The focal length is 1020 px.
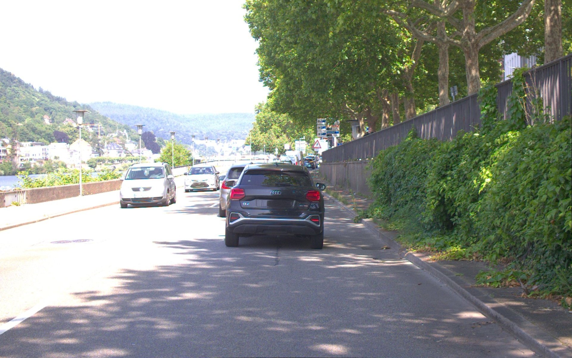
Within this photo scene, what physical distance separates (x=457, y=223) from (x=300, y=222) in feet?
8.74

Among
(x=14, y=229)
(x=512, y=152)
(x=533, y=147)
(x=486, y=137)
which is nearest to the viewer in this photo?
(x=533, y=147)

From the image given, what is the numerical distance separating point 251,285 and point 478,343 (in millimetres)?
4339

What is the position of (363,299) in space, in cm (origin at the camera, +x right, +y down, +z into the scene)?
(91, 140, 1161)

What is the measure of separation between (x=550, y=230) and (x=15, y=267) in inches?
351

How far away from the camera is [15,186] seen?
41.7 m

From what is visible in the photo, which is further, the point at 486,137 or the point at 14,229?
the point at 14,229

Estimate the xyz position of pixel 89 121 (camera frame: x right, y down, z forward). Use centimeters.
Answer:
(-954, -263, 5011)

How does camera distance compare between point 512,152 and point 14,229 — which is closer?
point 512,152

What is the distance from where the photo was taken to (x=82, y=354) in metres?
8.28

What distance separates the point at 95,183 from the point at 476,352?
4481 centimetres

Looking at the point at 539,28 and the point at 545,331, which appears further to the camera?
the point at 539,28

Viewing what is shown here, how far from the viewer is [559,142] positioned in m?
11.0

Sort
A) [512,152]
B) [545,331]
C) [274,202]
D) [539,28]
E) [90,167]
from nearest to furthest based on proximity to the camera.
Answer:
[545,331], [512,152], [274,202], [539,28], [90,167]

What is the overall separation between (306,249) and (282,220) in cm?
127

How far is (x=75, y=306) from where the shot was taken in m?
10.9

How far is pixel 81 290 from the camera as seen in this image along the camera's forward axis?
1226cm

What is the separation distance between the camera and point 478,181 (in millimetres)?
15063

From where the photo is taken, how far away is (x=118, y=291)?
12185 mm

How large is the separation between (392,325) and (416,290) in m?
2.70

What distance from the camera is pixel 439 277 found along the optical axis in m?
13.6

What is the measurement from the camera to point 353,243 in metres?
20.2

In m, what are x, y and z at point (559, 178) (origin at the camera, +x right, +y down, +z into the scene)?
(2.84, 0.03, 10.53)
